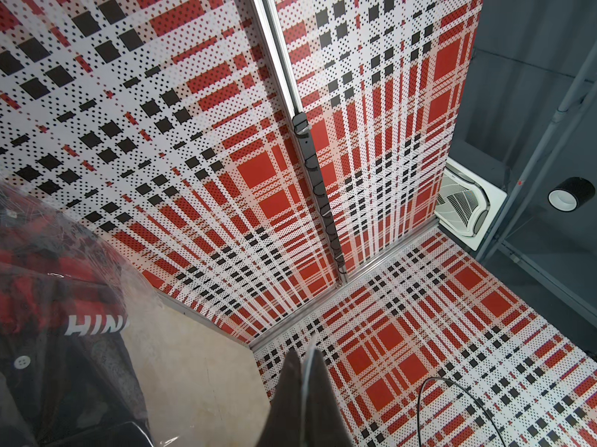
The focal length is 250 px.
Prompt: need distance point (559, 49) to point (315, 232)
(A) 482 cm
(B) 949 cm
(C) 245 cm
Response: C

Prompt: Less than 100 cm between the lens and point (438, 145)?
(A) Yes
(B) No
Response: A

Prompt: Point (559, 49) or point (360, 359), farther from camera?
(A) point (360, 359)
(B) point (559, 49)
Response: B

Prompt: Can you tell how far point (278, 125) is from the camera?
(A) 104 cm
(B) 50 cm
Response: B

